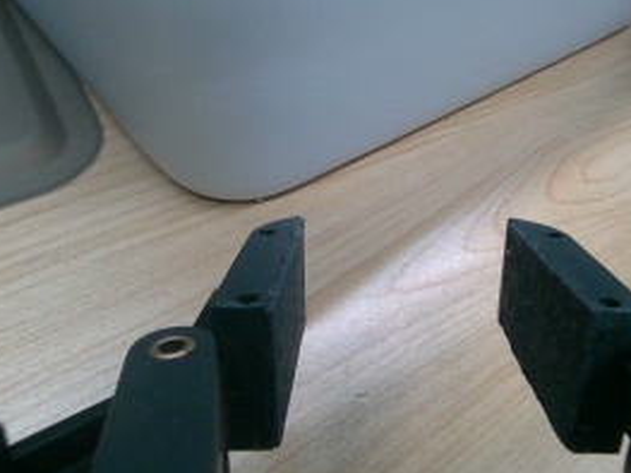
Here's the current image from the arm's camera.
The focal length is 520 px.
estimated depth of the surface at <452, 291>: 151 mm
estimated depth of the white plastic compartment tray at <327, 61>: 134 mm
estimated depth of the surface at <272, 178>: 157 mm
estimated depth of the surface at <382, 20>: 136 mm
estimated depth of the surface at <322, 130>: 155 mm
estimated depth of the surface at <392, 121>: 177 mm
